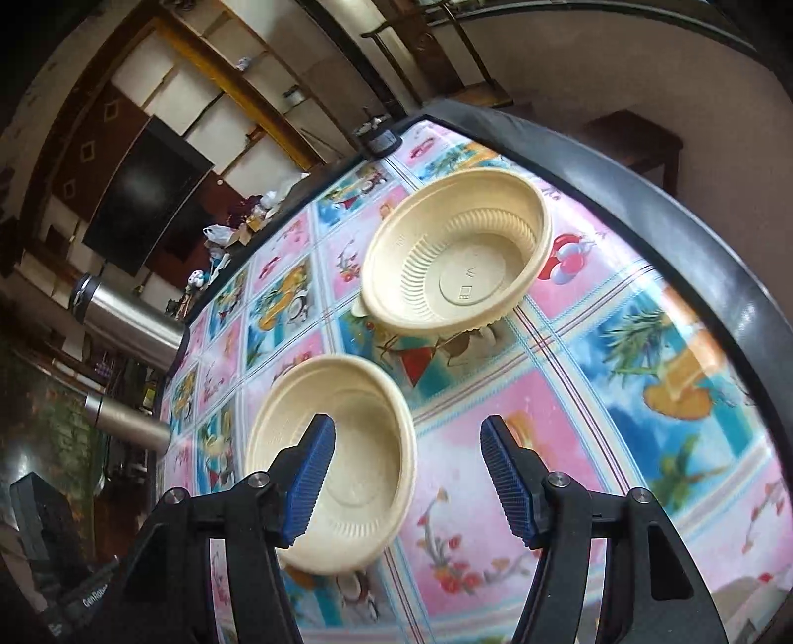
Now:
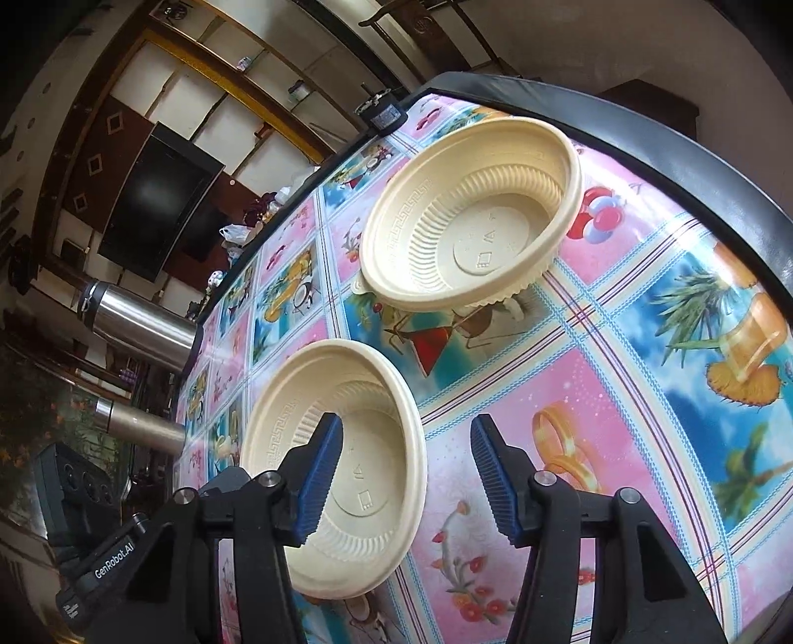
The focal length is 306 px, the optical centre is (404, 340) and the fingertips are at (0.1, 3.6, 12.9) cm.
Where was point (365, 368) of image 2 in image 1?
[363, 380]
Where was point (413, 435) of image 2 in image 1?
[408, 439]
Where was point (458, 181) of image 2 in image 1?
[448, 219]
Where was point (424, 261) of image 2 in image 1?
[413, 289]
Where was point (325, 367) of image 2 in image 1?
[325, 378]
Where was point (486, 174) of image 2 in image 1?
[472, 215]
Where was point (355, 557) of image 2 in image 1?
[347, 541]
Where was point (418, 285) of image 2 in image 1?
[408, 311]
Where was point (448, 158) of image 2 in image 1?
[441, 198]
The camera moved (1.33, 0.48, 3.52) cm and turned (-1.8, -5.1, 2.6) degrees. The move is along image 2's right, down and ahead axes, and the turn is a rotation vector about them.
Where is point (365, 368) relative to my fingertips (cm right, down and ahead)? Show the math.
Same point in image 1: (363, 380)
Lens distortion: small
Corrected for the turn = (363, 380) rotated by (1.8, 5.1, -2.6) degrees = (392, 371)
Parallax in x = 392 − 365 = 27 px
Pixels from centre = 392 − 404 = -12 px
Depth = (focal length × move right − pixels from centre × move ahead) ÷ parallax = (306 × 1.33 − (-12) × 3.52) ÷ 27 = (406.98 − (-42.24)) ÷ 27 = 449.22 ÷ 27 = 16.6 cm
Right of the camera = (x − centre x) × depth ÷ focal length = (365 − 404) × 16.6 ÷ 306 = -2.1 cm
Down from the camera = (y − centre y) × depth ÷ focal length = (368 − 340) × 16.6 ÷ 306 = 1.5 cm
Offset = (right, down, depth) − fingertips = (-2.1, 1.5, 16.6) − (0.1, 3.6, 12.9) = (-2.2, -2.1, 3.7) cm
Would the fingertips close on that exact spot? no
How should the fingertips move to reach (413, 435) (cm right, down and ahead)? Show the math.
Same point in image 1: (408, 439)
Lens distortion: small
Corrected for the turn = (408, 439) rotated by (1.8, 5.1, -2.6) degrees = (439, 428)
Parallax in x = 439 − 413 = 26 px
Pixels from centre = 439 − 404 = 35 px
Depth = (focal length × move right − pixels from centre × move ahead) ÷ parallax = (306 × 1.33 − 35 × 3.52) ÷ 26 = (406.98 − 123.2) ÷ 26 = 283.78 ÷ 26 = 10.9 cm
Right of the camera = (x − centre x) × depth ÷ focal length = (413 − 404) × 10.9 ÷ 306 = 0.3 cm
Down from the camera = (y − centre y) × depth ÷ focal length = (435 − 340) × 10.9 ÷ 306 = 3.4 cm
Offset = (right, down, depth) − fingertips = (0.3, 3.4, 10.9) − (0.1, 3.6, 12.9) = (0.2, -0.2, -2.0) cm
Would the fingertips close on that exact spot? yes
